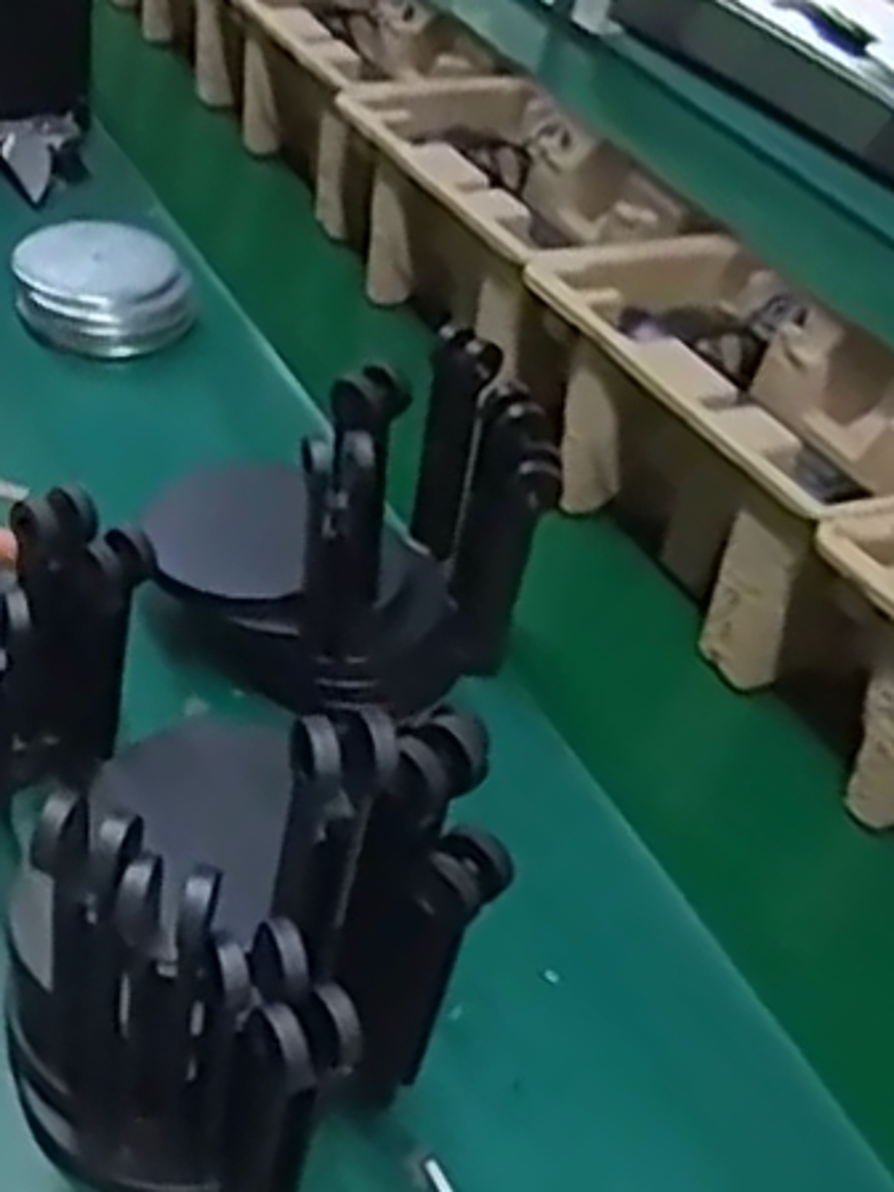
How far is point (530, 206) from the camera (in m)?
0.846
